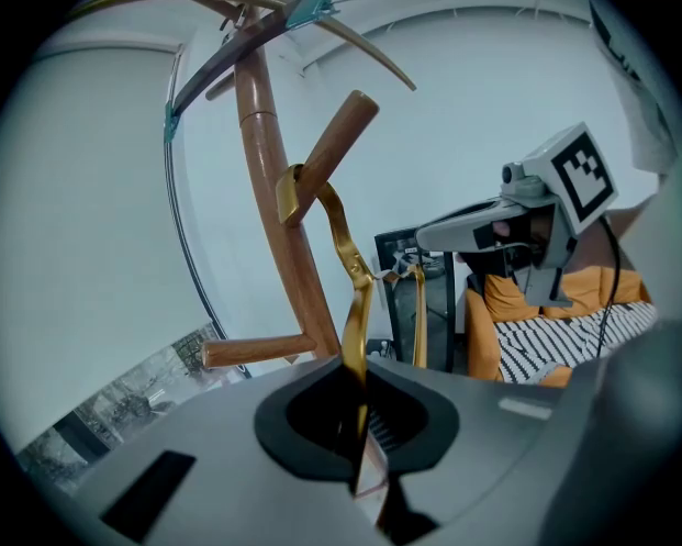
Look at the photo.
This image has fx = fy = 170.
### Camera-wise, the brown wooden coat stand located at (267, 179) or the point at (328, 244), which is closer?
brown wooden coat stand located at (267, 179)

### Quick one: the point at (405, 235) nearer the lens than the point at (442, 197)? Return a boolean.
true

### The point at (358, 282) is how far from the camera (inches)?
4.5

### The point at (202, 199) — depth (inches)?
18.6

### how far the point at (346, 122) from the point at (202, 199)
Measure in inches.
26.5

